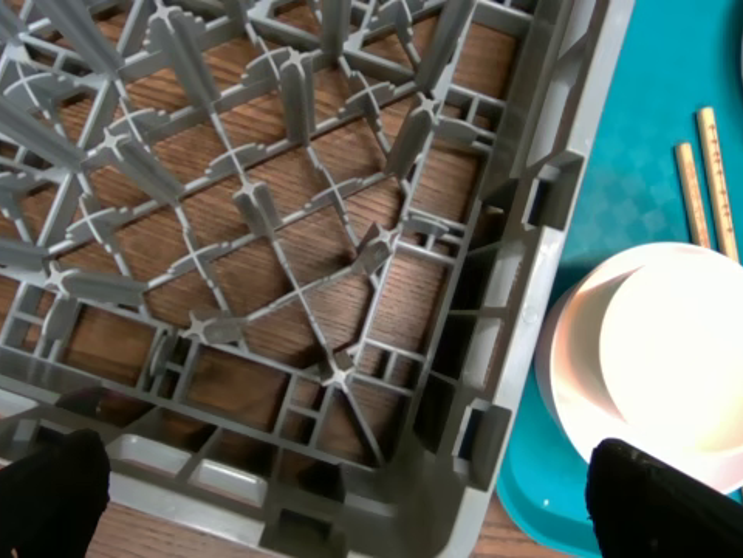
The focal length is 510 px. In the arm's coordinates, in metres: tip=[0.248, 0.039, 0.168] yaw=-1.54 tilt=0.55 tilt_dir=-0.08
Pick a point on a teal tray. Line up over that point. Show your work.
Teal tray: pixel (677, 76)
Where the gripper would land: (324, 376)
Error right in the image ≈ 0.202 m
Error up in the image ≈ 0.173 m
Image right, in the arm's axes = (cos(yaw), sin(yaw)) = (cos(-1.54), sin(-1.54)) = (0.031, -1.000)
Image up, in the arm's axes = (-sin(yaw), cos(yaw)) = (1.000, 0.031)
Move = error right × image right + error up × image up = 0.202 × (0.031, -1.000) + 0.173 × (1.000, 0.031) = (0.179, -0.197) m
Target = tip + move = (0.248, 0.039) + (0.179, -0.197) = (0.427, -0.158) m
Length of the move = √(0.179² + (-0.197)²) = 0.266 m
Lined up before the move (within 0.02 m)? 0.266 ≥ 0.02, so no
